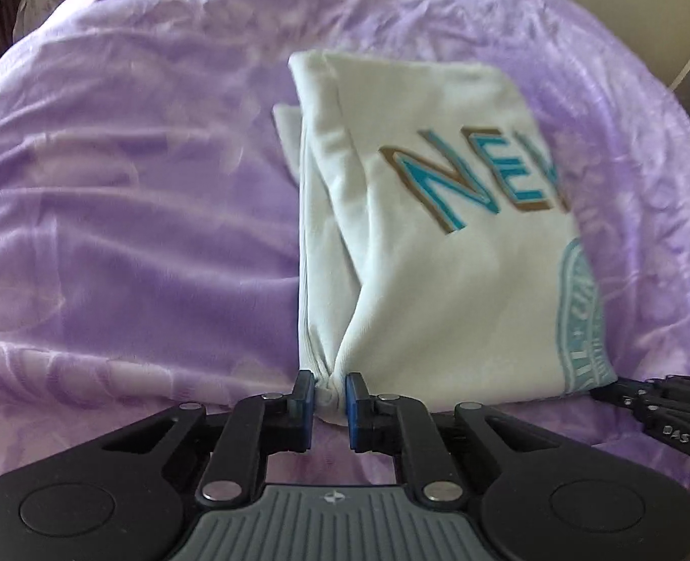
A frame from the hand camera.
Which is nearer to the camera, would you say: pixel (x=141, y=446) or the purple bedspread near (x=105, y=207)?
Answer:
pixel (x=141, y=446)
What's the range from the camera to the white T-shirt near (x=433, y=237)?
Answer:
19.6 centimeters
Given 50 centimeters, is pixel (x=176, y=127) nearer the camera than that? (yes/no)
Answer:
yes
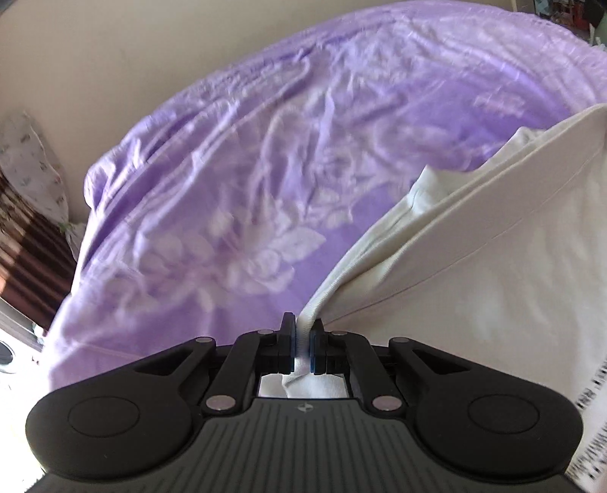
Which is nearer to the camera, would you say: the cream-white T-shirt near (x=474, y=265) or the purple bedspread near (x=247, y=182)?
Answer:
the cream-white T-shirt
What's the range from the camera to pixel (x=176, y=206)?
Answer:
29.7 centimeters
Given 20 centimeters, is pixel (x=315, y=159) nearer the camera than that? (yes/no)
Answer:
no
